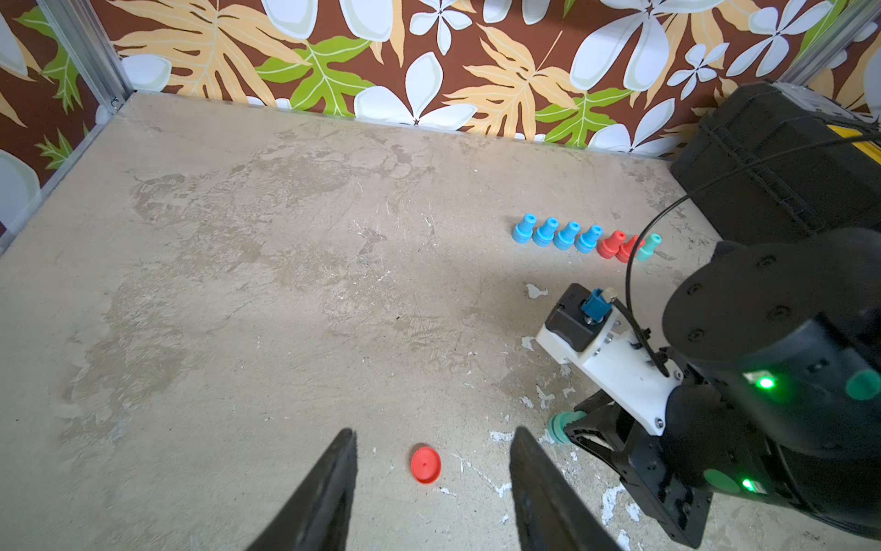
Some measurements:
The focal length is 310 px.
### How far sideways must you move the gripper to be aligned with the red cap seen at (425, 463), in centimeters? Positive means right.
-1.0

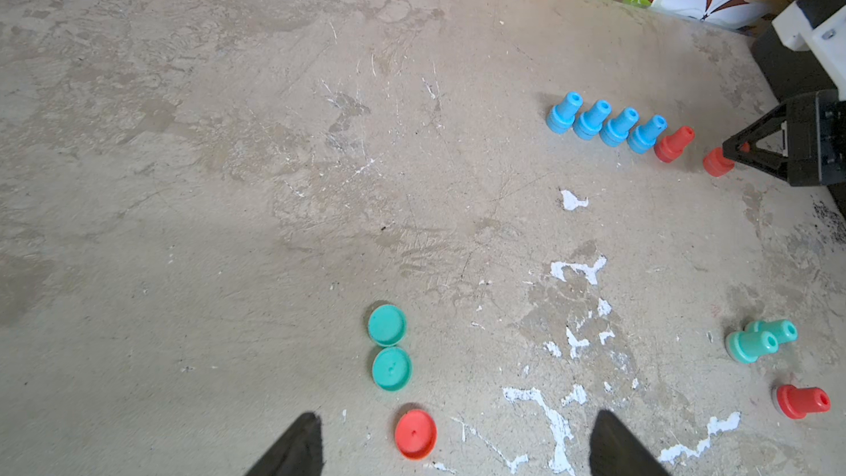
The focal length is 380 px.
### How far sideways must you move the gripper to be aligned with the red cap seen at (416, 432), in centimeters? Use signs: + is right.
-2.8

